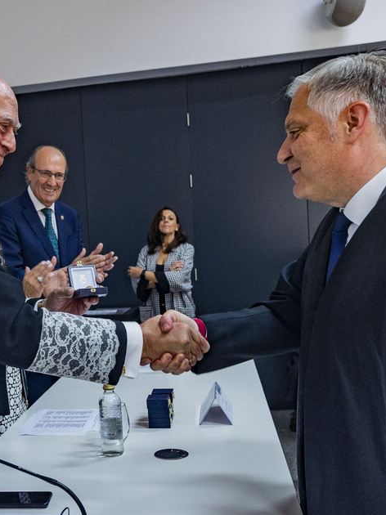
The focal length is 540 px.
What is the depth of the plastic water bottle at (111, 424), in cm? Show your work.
Edges: (109, 384), (112, 456)
Physical size ≈ 21.1 cm
Size in pixels = √((112 − 109)² + (456 − 384)²) = 72 px
Depth = focal length × physical size ÷ size in pixels = 540 × 21.1 ÷ 72 = 158.2 cm
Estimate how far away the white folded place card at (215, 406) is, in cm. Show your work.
Edges: (215, 381), (215, 424)
Physical size ≈ 14.3 cm
Size in pixels = 424 − 381 = 43 px
Depth = focal length × physical size ÷ size in pixels = 540 × 14.3 ÷ 43 = 179.6 cm
